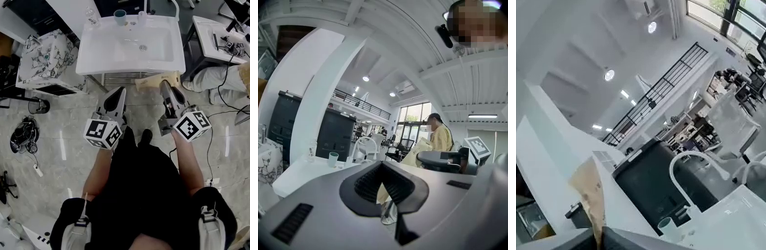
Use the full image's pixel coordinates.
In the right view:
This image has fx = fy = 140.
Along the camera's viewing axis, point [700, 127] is 5.08 m out.
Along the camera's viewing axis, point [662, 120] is 6.60 m out.
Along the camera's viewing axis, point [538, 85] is 1.30 m out.
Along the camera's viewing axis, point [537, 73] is 1.21 m out.
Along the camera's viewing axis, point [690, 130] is 5.51 m out.
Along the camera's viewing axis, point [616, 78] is 6.34 m out.
